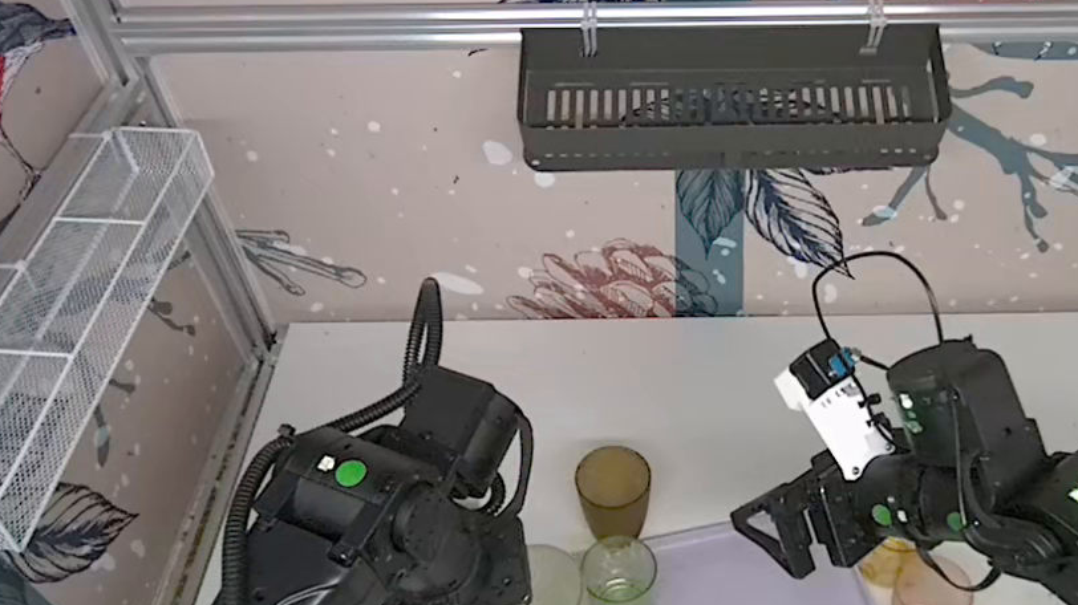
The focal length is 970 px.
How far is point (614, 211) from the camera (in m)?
1.15
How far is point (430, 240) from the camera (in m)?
1.17
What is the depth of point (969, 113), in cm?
104.4
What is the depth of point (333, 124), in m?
1.05
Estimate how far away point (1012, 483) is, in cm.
56.8
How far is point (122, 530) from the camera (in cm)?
98.8
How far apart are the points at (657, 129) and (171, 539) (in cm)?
71.3
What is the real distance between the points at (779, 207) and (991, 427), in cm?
64.2
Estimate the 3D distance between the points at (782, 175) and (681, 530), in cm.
42.6
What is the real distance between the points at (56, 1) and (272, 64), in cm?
19.2
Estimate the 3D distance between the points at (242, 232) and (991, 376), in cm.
94.0
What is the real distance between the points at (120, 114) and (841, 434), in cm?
77.1
